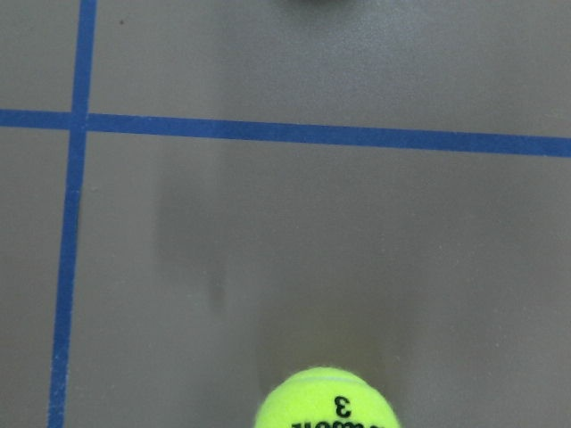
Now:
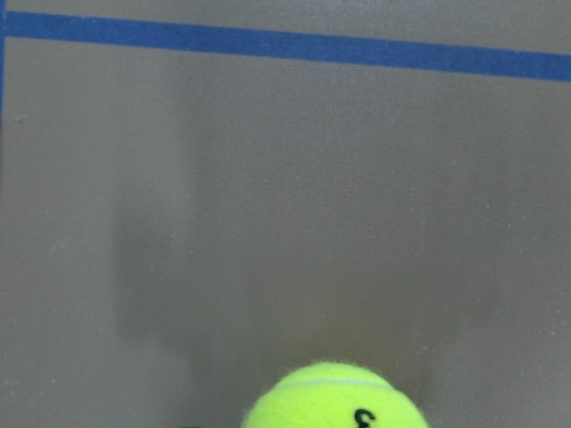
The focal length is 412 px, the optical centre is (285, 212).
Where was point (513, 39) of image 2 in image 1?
[452, 124]
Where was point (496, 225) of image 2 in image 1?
[448, 261]
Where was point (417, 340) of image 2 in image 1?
[391, 350]
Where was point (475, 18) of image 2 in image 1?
[424, 110]
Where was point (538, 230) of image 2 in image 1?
[480, 264]
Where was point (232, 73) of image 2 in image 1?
[248, 153]
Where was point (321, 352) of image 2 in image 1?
[318, 361]
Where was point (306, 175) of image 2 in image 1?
[303, 225]
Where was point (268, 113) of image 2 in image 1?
[274, 181]
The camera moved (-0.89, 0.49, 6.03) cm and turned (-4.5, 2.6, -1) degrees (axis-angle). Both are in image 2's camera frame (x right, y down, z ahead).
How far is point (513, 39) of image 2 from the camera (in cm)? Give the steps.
In image 1: (452, 124)
Lens distortion: small
Corrected for the turn = (452, 124) rotated by (4.5, -2.6, 1) degrees = (435, 94)
Disparity in x = 435 - 513 = -78 px
Pixels from centre = 435 - 285 = 150 px
Depth = (focal length * move right - pixels from centre * move ahead) / disparity = (412 * (-0.89) - 150 * 6.03) / (-78) = (-366.68 - 904.5) / (-78) = -1271.18 / (-78) = 16.3 cm
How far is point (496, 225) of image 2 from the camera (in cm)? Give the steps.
In image 1: (448, 261)
Lens distortion: small
Corrected for the turn = (448, 261) rotated by (4.5, -2.6, 1) degrees = (425, 230)
Disparity in x = 425 - 496 = -71 px
Pixels from centre = 425 - 285 = 140 px
Depth = (focal length * move right - pixels from centre * move ahead) / disparity = (412 * (-0.89) - 140 * 6.03) / (-71) = (-366.68 - 844.2) / (-71) = -1210.88 / (-71) = 17.1 cm
